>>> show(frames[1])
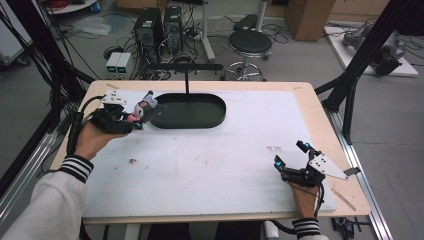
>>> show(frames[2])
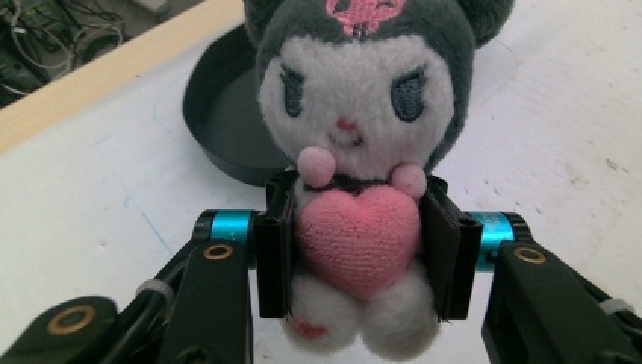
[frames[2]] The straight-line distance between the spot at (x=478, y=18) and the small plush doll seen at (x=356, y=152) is 2 inches.
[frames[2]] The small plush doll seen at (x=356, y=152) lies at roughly 3 inches from the camera.
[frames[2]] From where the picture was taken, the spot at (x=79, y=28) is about 54 inches away.
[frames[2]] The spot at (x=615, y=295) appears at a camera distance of 8 inches.
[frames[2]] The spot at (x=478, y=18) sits 3 inches from the camera.
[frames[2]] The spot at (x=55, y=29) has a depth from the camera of 51 inches.
